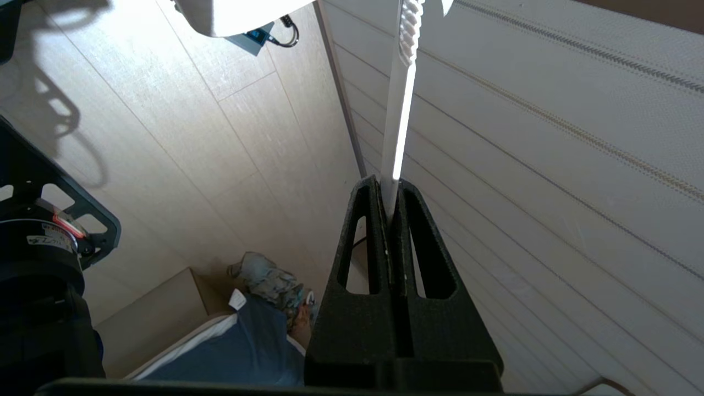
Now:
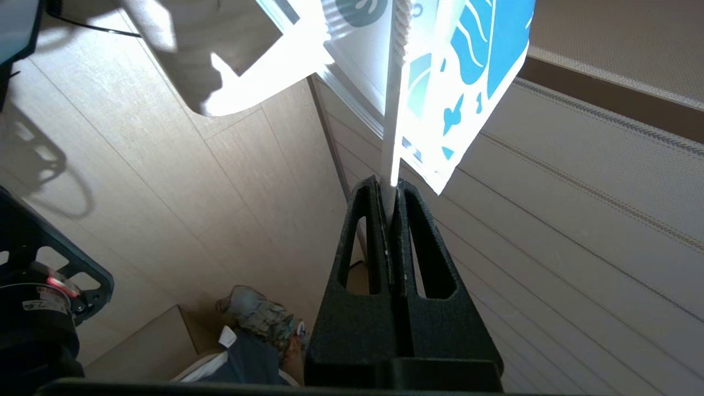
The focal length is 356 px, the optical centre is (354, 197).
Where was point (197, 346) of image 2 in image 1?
[207, 308]
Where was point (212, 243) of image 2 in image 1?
[224, 208]
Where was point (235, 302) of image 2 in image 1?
[246, 269]
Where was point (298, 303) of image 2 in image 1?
[308, 274]
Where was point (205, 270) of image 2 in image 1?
[217, 235]
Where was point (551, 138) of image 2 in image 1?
[581, 98]
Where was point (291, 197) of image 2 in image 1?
[304, 165]
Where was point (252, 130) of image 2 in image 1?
[266, 93]
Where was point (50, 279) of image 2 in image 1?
[56, 218]
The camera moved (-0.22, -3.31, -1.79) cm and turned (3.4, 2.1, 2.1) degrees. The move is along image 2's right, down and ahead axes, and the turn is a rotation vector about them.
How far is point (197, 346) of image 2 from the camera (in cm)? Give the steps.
In image 1: (207, 308)
Lens distortion: small
Without the rotation = (207, 308) rotated by (-3.4, -2.1, -2.1) degrees = (193, 339)
Parallax in y = 339 - 346 = -7 px, too small to triangulate
Estimated depth: about 118.5 cm
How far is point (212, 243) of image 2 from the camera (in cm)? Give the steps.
In image 1: (224, 208)
Lens distortion: small
Without the rotation = (224, 208) rotated by (-3.4, -2.1, -2.1) degrees = (209, 235)
Parallax in y = 235 - 243 = -8 px, too small to triangulate
Estimated depth: about 123.7 cm
